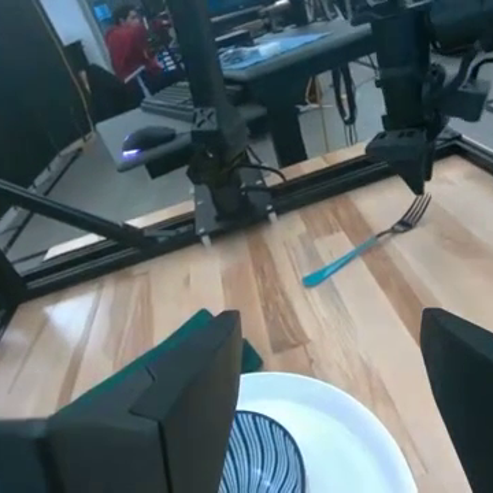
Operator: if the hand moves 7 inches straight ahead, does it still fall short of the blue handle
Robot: Yes.
